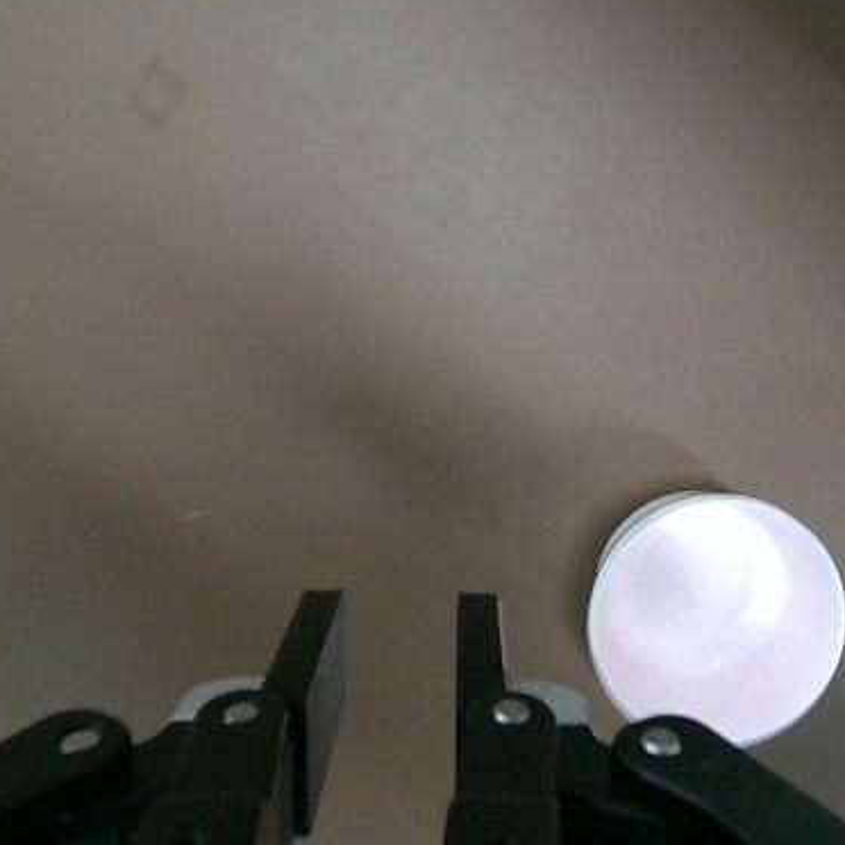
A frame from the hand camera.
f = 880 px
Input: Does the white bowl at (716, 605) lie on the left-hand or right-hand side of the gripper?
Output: right
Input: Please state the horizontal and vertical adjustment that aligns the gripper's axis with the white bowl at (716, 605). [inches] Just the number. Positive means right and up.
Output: [5.6, -4.4]
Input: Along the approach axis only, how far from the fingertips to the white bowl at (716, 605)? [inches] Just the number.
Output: 10.7
